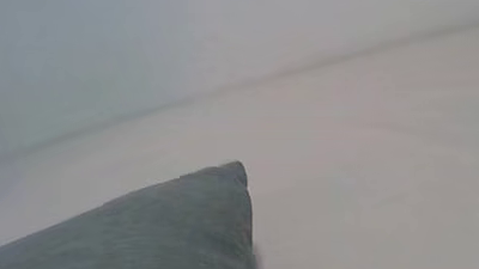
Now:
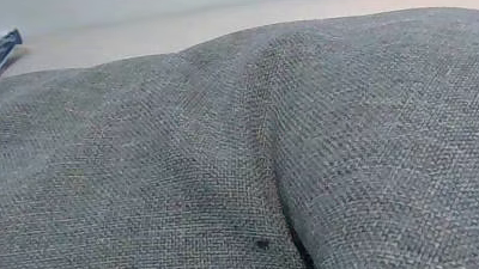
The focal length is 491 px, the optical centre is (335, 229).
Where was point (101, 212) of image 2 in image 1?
out of view
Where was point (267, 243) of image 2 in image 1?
out of view
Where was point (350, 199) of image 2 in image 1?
out of view
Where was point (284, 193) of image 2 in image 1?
out of view
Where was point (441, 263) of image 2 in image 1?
out of view
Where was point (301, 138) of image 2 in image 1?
out of view
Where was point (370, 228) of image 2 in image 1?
out of view
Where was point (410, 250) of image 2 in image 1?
out of view
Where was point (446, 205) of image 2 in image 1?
out of view
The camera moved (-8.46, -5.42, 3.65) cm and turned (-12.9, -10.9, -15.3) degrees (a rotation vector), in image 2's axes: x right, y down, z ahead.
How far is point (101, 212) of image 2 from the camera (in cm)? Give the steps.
Match in image 1: out of view, so can't triangulate
Depth ≈ 12.2 cm
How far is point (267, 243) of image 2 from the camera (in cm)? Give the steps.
Match in image 1: out of view, so can't triangulate
Depth ≈ 11.4 cm
